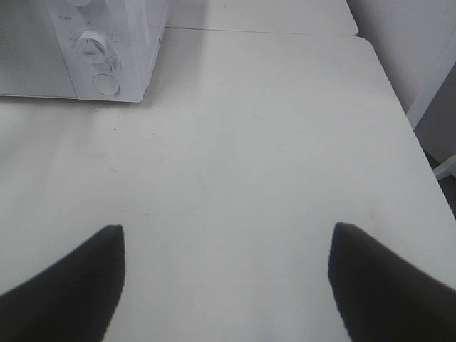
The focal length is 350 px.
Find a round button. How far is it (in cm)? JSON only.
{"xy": [105, 83], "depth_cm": 49.6}
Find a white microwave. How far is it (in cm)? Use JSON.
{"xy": [68, 49], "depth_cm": 45.7}
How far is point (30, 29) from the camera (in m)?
0.439
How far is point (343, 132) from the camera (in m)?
0.525
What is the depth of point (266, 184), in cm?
45.2
